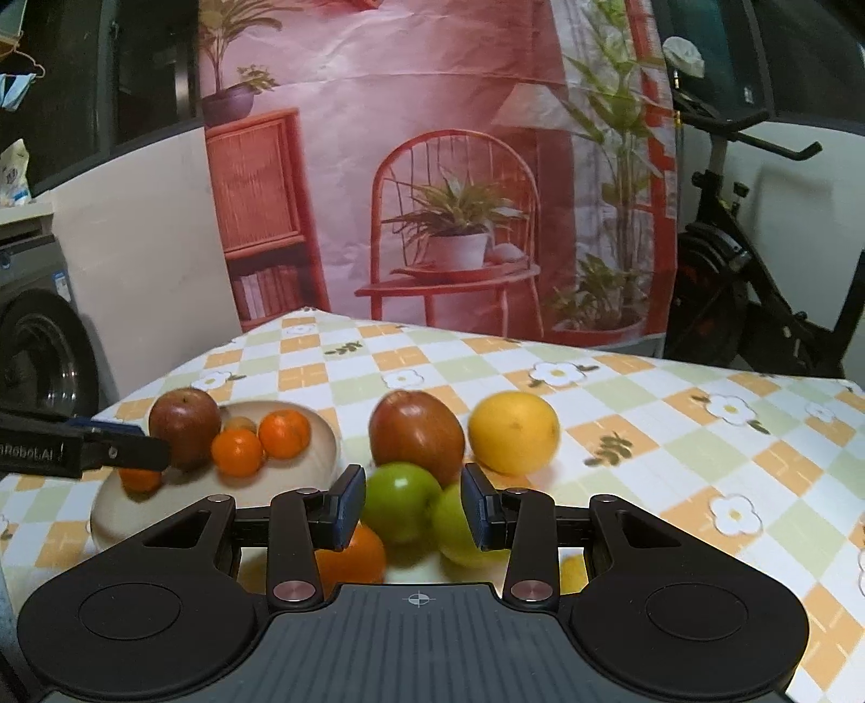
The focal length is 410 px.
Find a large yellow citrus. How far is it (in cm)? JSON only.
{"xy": [514, 430], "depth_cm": 23.4}
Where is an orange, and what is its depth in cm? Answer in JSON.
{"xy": [284, 430], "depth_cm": 28.3}
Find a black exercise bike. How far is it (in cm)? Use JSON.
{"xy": [713, 328], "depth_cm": 101.1}
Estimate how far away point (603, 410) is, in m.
0.319
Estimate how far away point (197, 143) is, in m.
0.893
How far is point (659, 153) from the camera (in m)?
0.876
